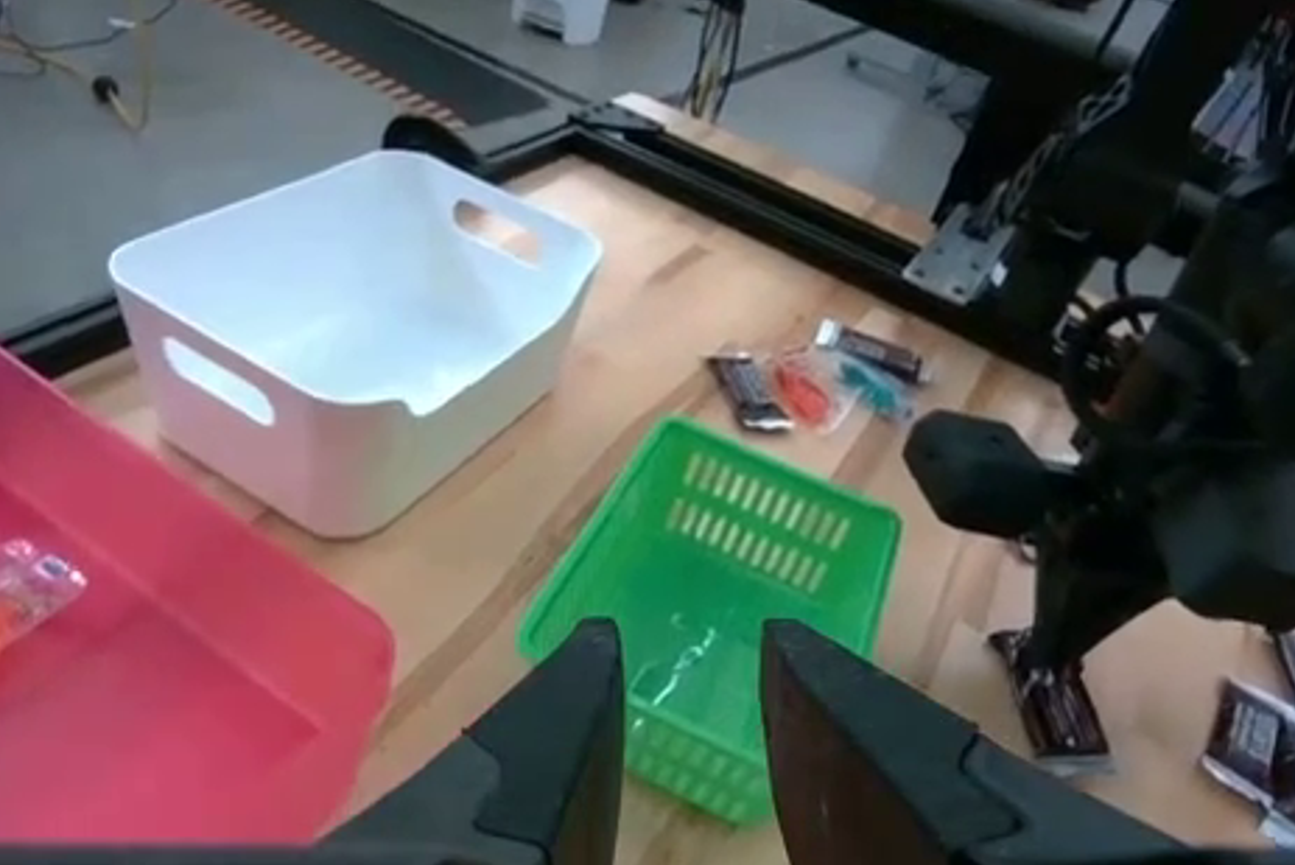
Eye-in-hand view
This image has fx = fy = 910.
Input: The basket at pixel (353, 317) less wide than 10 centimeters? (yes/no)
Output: No
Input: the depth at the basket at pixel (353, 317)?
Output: 48.9 centimeters
